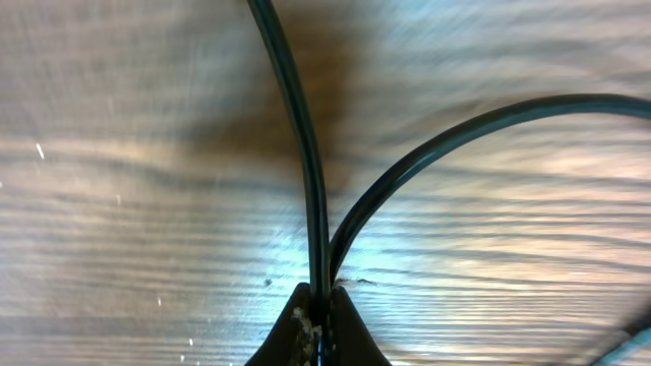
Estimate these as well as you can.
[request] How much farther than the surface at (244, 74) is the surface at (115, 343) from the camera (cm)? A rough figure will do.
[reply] 4 cm
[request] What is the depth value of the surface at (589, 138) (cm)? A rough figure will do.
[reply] 10 cm
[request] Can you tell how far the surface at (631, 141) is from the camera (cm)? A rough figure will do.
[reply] 10 cm
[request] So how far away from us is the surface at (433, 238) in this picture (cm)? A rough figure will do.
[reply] 11 cm
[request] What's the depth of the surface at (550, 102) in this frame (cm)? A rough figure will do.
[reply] 10 cm
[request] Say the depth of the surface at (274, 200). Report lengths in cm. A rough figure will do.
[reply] 11 cm
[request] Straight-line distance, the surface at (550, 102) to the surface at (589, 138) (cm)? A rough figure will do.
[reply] 2 cm
